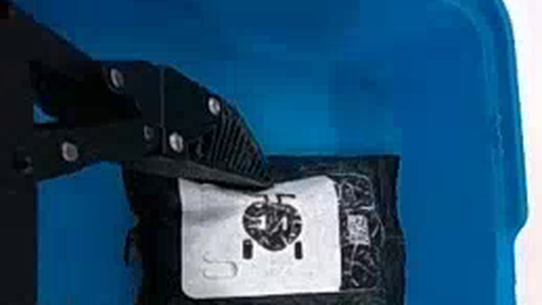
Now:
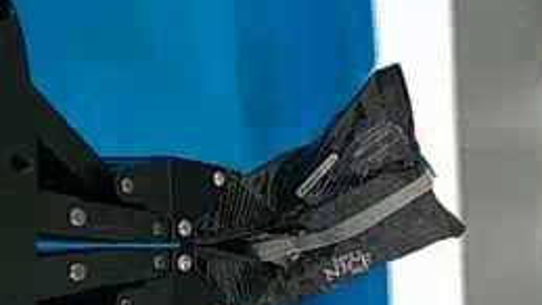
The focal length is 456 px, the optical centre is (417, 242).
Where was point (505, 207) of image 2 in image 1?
out of view
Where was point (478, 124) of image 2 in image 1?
out of view
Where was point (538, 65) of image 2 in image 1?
out of view
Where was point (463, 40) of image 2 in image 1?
out of view
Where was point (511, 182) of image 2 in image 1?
out of view
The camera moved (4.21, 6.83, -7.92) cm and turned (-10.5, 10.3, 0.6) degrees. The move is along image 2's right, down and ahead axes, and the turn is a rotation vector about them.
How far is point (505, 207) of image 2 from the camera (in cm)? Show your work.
Same point in image 1: out of view, so can't triangulate
Depth ≈ 200.1 cm
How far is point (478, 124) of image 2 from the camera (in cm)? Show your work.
Same point in image 1: out of view, so can't triangulate
Depth ≈ 181.5 cm
